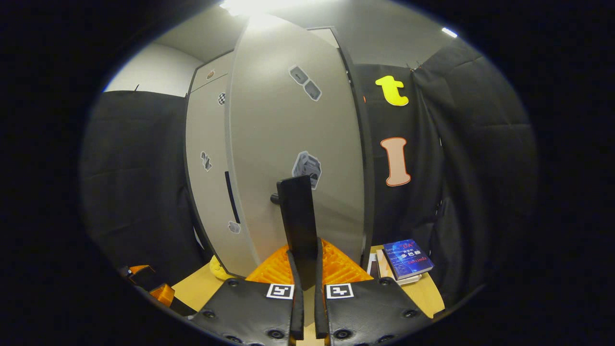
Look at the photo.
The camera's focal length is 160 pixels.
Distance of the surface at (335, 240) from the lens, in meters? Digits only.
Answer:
0.125
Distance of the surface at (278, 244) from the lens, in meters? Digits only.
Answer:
0.113
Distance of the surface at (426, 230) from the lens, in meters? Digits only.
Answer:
0.230
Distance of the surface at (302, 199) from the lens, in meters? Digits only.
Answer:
0.107
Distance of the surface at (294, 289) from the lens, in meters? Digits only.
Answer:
0.061
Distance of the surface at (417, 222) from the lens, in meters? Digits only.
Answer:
0.247
